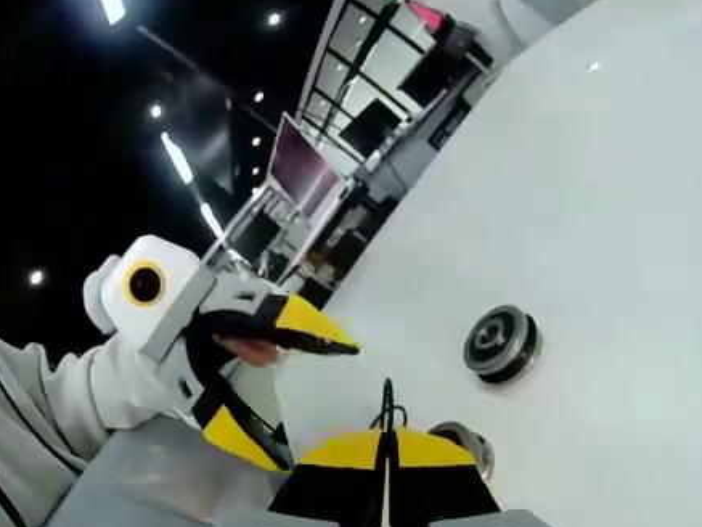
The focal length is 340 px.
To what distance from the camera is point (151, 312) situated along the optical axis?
0.189m

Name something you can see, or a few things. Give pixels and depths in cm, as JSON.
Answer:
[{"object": "ringed wheel", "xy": [503, 341], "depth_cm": 15.6}, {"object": "bare wheel", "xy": [485, 460], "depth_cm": 12.7}]

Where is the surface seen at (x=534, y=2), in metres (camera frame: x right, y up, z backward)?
(0.638, 0.963, -0.829)

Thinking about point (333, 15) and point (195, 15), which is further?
point (333, 15)

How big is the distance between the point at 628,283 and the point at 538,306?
0.060m

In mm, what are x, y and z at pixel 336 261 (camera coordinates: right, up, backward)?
(-160, 25, -3744)

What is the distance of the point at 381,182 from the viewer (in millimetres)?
2388

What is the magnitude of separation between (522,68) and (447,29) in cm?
162.4

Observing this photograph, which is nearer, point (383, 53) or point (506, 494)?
point (506, 494)

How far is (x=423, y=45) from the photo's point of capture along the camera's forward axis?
2.762m

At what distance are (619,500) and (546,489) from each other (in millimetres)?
34

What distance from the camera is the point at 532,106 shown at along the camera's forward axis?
415 millimetres

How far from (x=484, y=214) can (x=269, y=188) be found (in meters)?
5.242

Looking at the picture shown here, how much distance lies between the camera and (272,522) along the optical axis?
0.168 feet

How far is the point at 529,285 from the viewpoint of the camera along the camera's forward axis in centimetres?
19.6

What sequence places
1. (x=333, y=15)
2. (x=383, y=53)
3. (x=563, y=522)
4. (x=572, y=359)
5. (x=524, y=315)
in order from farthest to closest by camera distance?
(x=383, y=53) > (x=333, y=15) > (x=524, y=315) > (x=572, y=359) > (x=563, y=522)

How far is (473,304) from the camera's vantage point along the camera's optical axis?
0.241 m

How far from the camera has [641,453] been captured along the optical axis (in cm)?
7.1
